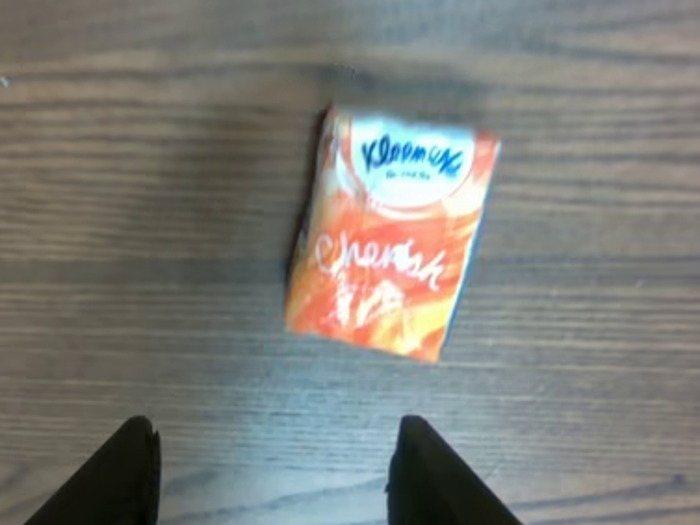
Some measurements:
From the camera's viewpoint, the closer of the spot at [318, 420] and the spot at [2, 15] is the spot at [2, 15].
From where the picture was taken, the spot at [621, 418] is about 24 cm away.
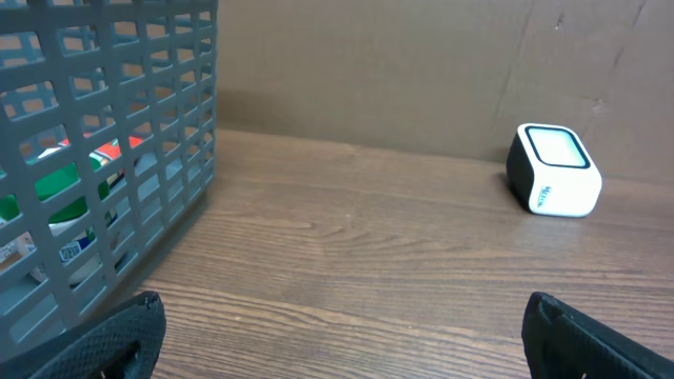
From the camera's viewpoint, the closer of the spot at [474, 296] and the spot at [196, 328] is the spot at [196, 328].
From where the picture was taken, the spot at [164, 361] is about 25 cm away.
